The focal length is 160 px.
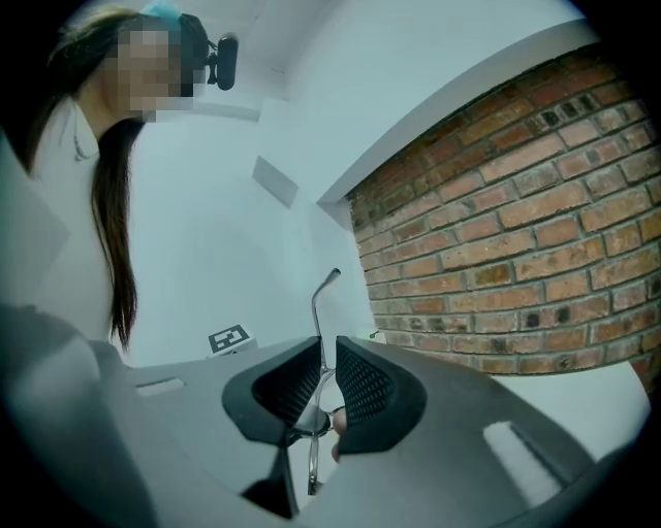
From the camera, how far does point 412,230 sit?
44.4 cm

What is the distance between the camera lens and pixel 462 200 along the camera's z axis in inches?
12.36

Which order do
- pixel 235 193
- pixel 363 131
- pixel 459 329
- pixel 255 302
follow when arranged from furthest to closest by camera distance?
1. pixel 235 193
2. pixel 255 302
3. pixel 363 131
4. pixel 459 329

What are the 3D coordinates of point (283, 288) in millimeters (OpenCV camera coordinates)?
(-172, 96, 546)

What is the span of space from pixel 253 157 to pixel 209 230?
42.2 centimetres

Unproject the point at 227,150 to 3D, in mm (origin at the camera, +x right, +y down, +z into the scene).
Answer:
(-520, -563, 598)

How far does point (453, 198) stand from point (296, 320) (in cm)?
61.6

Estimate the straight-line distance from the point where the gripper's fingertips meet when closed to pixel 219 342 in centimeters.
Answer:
16.3

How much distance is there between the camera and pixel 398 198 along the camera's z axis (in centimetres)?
47.4

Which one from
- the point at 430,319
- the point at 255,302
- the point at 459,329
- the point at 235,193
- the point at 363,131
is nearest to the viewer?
the point at 459,329

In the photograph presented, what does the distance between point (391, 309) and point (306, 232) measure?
1.415ft

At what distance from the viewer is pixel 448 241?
0.356m

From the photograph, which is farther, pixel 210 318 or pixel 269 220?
pixel 269 220

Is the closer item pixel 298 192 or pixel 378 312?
pixel 378 312

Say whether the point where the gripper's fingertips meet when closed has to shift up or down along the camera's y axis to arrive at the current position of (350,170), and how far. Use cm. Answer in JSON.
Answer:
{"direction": "up", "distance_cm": 34.5}

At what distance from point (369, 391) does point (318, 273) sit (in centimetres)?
50.5

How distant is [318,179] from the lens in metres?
0.563

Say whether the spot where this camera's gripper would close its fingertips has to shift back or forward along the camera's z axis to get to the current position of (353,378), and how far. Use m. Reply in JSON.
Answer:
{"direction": "back", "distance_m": 0.024}

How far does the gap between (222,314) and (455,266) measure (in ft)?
2.357

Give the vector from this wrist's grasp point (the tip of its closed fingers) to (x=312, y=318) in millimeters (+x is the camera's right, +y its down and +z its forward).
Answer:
(-60, 150, 431)

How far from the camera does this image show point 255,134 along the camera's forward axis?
66.9 centimetres

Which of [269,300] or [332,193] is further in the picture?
[332,193]

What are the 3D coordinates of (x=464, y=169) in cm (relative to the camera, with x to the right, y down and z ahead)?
(34.3, -23.8, 29.4)

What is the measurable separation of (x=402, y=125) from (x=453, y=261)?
0.372 m

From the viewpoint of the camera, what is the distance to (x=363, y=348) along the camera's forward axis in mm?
88

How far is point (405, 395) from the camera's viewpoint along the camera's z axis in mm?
46

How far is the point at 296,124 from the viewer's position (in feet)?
1.858
